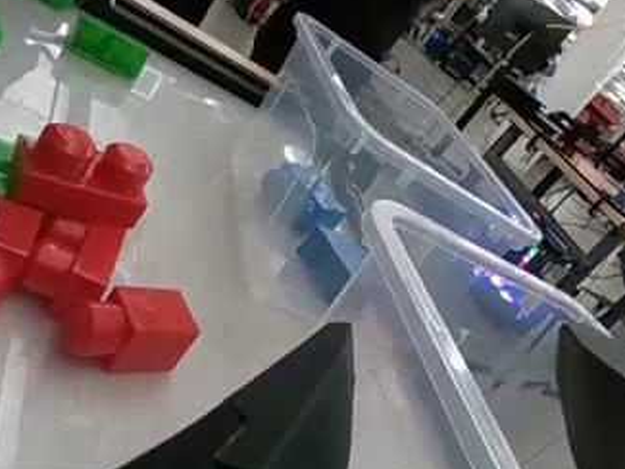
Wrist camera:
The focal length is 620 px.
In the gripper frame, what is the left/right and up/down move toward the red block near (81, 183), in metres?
0.171 m to the left and 0.023 m down
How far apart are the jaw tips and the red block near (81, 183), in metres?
About 0.281 m
